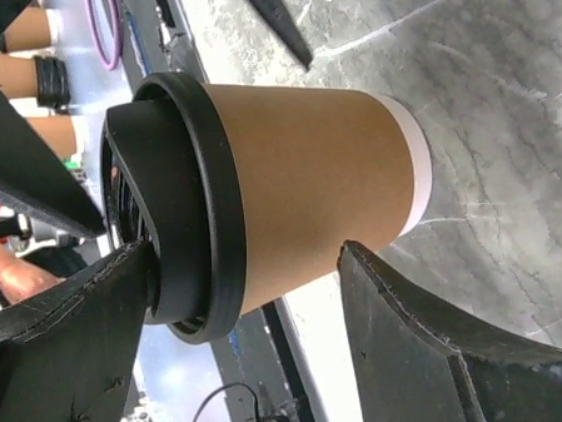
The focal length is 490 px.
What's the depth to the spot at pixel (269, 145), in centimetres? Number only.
13.8
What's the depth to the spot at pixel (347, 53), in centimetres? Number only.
21.0
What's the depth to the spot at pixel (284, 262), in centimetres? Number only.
14.3
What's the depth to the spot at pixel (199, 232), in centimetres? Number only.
12.9
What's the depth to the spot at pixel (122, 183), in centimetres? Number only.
15.7
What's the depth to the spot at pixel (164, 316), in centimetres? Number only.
13.9
